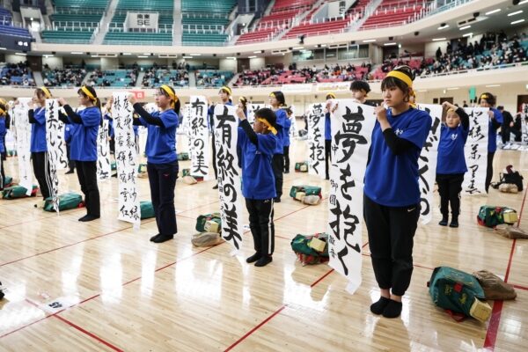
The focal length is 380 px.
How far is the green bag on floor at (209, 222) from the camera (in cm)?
493.8
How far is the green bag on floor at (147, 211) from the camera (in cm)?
576.6
